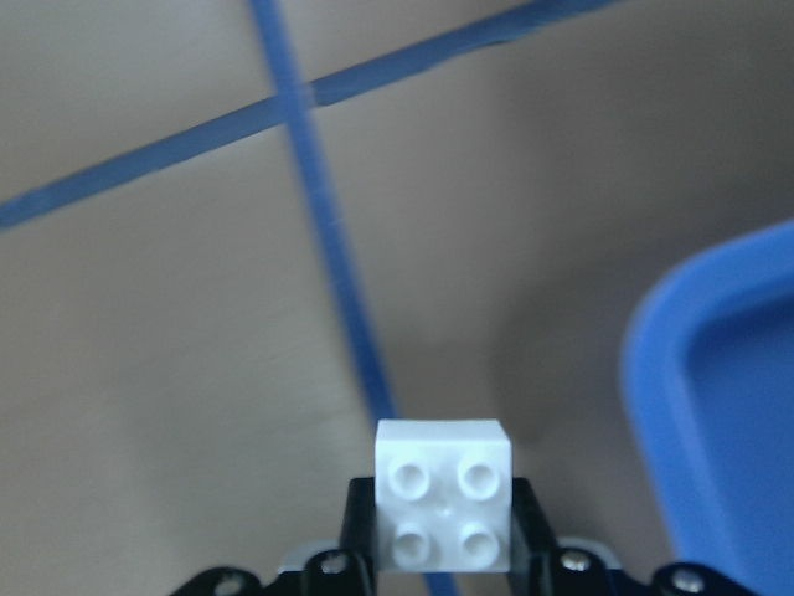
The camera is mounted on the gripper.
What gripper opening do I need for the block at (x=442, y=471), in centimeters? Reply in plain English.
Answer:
For the block at (x=442, y=471), the width is 3.2 centimeters.
